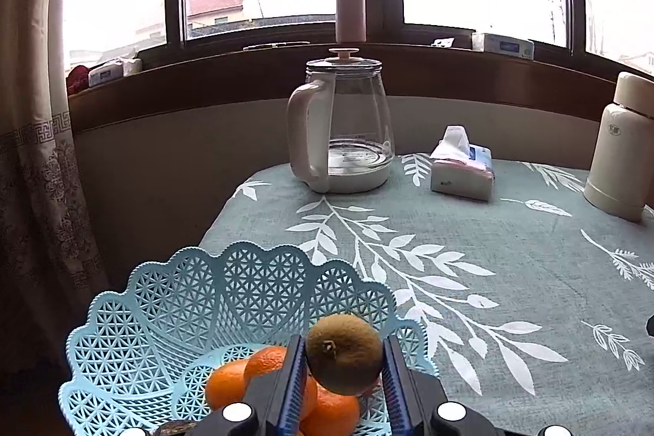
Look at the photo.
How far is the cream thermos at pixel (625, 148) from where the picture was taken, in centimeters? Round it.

41

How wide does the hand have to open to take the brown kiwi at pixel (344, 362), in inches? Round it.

1

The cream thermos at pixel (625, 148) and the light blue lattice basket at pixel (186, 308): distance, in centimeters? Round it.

64

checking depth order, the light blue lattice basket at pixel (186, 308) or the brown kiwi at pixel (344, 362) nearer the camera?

brown kiwi

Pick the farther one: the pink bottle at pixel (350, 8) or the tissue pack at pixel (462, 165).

pink bottle

